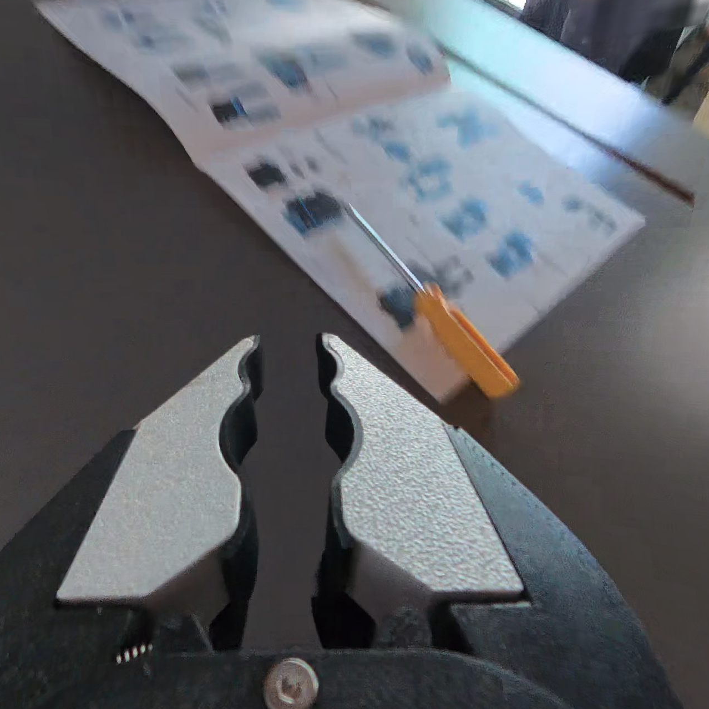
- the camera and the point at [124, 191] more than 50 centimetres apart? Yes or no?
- no
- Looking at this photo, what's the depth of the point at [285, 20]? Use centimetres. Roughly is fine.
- It's about 41 centimetres away.
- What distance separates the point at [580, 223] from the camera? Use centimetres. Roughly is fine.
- It's about 37 centimetres away.
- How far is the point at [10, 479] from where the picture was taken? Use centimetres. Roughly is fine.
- Close to 15 centimetres.
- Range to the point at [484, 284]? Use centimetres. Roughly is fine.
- It's about 29 centimetres away.
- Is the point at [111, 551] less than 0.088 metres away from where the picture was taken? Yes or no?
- yes
